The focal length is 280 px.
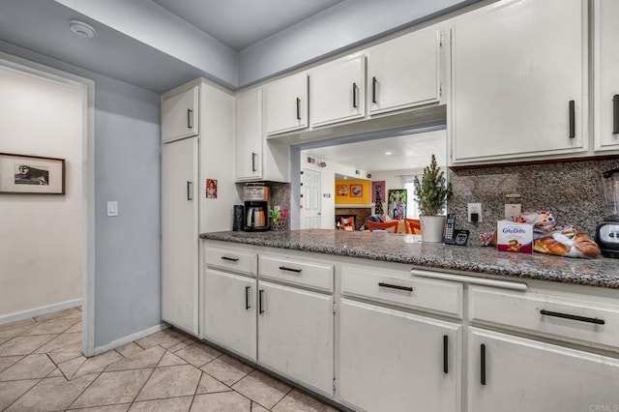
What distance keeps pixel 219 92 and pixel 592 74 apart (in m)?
2.36

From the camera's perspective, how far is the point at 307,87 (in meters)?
2.03

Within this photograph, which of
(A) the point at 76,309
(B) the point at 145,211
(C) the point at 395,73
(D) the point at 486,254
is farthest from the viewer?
(A) the point at 76,309

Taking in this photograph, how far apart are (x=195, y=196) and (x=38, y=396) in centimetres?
152

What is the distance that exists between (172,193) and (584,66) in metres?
2.75

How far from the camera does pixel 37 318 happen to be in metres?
2.80

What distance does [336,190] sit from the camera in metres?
5.98

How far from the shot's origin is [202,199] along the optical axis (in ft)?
7.45

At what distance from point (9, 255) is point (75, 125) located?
151 centimetres

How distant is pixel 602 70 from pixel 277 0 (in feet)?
5.80

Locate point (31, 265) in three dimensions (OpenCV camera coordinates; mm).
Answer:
(-2871, 614, 2854)

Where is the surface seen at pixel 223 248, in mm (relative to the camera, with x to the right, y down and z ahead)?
(-645, 317, 2082)

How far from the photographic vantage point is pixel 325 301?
152 centimetres

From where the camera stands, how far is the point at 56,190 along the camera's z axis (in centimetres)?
302

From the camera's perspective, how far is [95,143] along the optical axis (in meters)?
2.14

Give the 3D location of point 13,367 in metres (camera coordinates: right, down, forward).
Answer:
(-2.09, 1.14, 1.95)

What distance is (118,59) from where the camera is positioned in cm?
196

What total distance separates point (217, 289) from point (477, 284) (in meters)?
1.72

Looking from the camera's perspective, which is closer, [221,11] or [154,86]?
[221,11]

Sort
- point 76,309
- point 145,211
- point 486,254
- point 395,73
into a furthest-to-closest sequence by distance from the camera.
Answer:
point 76,309 > point 145,211 > point 395,73 > point 486,254

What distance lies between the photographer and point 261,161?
2340mm

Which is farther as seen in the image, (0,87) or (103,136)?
(0,87)

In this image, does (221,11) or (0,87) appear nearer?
(221,11)
